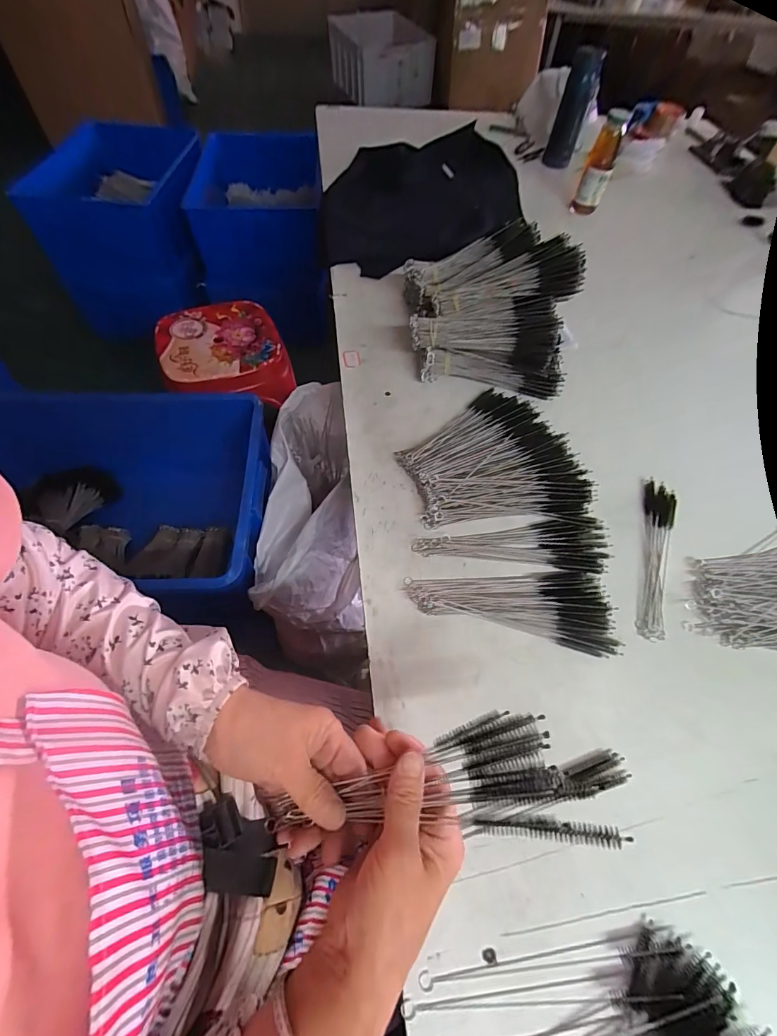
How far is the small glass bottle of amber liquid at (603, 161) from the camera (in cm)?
85.1
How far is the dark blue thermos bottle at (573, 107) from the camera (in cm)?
97.2
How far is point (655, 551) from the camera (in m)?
0.470
